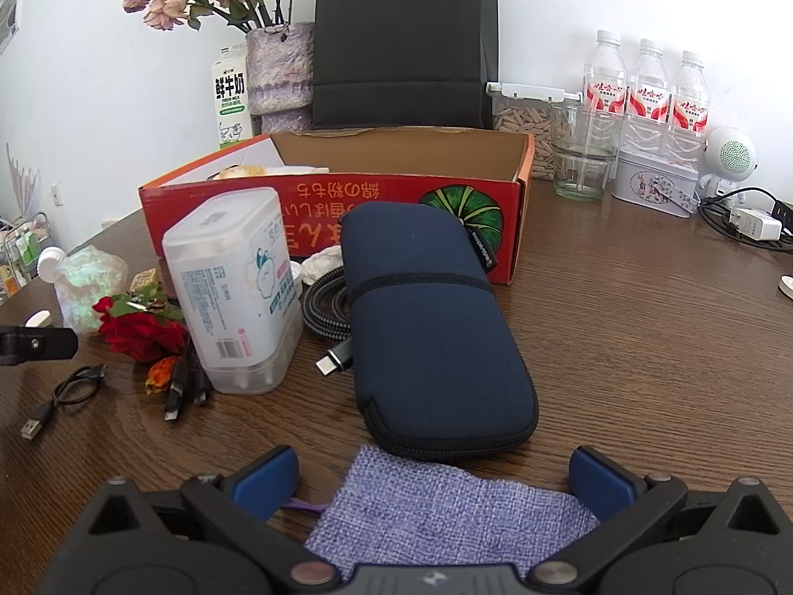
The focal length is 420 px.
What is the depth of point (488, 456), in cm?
16.2
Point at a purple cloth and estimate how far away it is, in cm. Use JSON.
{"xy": [396, 510], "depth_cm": 13.3}
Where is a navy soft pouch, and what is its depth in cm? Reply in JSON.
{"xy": [442, 382], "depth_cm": 14.7}
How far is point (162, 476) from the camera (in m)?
0.145
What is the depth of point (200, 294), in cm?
15.0
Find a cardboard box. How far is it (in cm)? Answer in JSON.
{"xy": [483, 188], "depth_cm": 22.6}
